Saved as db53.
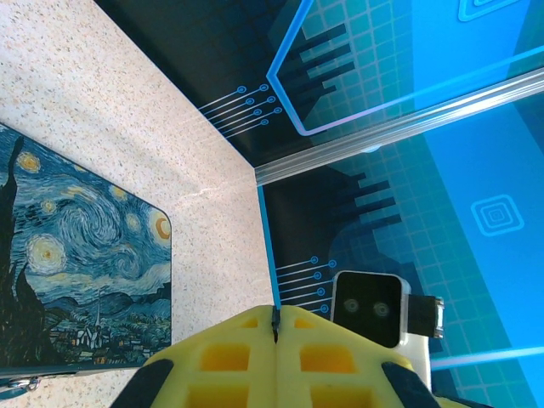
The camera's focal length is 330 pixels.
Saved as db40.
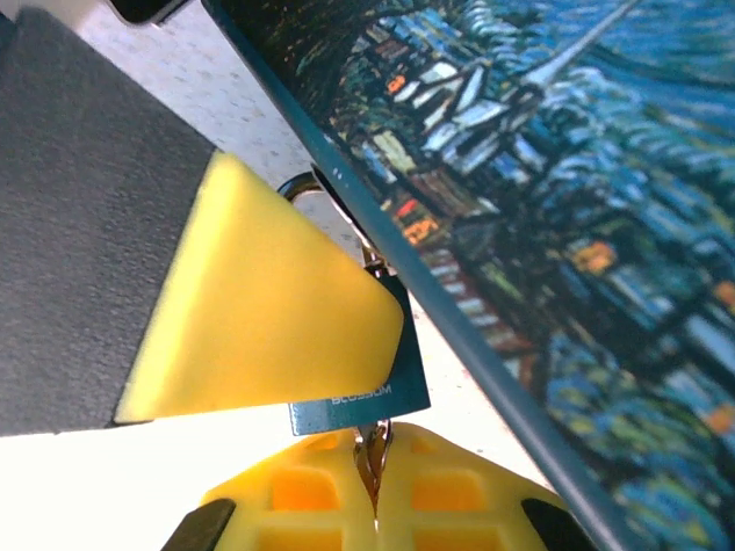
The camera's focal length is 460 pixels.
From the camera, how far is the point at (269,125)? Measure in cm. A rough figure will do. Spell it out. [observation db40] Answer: Twenty centimetres
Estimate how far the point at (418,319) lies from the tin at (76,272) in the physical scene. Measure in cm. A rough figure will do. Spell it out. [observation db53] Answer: Twenty centimetres
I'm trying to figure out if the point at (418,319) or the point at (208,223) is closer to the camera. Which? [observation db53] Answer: The point at (418,319)
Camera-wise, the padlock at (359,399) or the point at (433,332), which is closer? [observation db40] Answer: The padlock at (359,399)
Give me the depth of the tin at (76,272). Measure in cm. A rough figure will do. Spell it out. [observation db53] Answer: Twenty centimetres
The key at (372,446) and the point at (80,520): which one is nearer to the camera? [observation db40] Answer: The key at (372,446)
